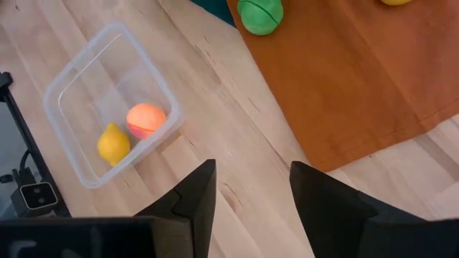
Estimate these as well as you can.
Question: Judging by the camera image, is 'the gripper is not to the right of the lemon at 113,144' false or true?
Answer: false

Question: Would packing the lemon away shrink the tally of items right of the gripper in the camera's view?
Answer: no

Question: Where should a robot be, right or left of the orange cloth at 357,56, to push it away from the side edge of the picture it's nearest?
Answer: right

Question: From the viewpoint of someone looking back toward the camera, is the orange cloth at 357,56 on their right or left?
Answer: left

